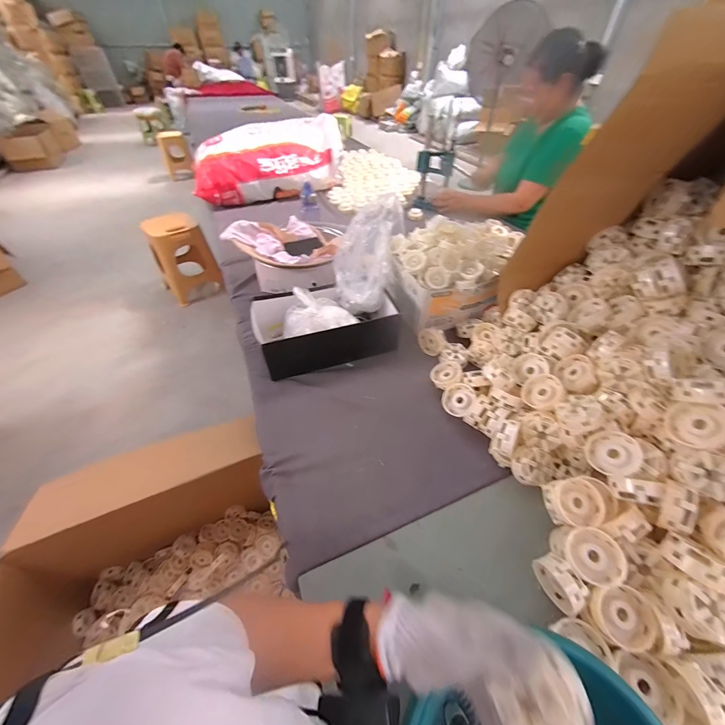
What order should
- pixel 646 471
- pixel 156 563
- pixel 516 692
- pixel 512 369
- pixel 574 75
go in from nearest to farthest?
pixel 516 692 < pixel 646 471 < pixel 512 369 < pixel 156 563 < pixel 574 75

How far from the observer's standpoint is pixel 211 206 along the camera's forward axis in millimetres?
1417

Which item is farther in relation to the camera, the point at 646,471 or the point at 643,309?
the point at 643,309

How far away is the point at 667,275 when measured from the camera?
1.790 ft

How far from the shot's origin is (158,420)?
163.0 centimetres

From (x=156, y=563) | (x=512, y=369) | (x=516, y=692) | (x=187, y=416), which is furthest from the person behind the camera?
(x=187, y=416)

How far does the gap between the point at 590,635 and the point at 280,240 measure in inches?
41.07

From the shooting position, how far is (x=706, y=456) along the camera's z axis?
16.78 inches

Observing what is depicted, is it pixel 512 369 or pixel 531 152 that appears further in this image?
pixel 531 152

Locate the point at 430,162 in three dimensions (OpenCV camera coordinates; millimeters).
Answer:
(299, -876, 1348)

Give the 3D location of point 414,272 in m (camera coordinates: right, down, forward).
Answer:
(0.122, -0.212, 0.726)

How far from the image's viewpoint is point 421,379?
721 mm

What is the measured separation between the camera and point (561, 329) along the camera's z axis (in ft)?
2.039

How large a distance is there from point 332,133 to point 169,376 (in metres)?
1.511

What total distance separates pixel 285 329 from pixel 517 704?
67.0cm

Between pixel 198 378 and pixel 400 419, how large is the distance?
1.459 meters

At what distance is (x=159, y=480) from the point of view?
1.054 meters

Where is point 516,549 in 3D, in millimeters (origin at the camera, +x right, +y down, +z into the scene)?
(256, 311, 511)

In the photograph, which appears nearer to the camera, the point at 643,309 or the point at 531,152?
the point at 643,309

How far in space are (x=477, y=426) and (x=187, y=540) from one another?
3.260 feet

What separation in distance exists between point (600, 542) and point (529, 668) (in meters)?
0.285

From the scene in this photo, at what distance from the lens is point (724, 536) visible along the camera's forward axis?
38.2 cm

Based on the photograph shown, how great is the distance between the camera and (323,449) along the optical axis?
59.2 centimetres
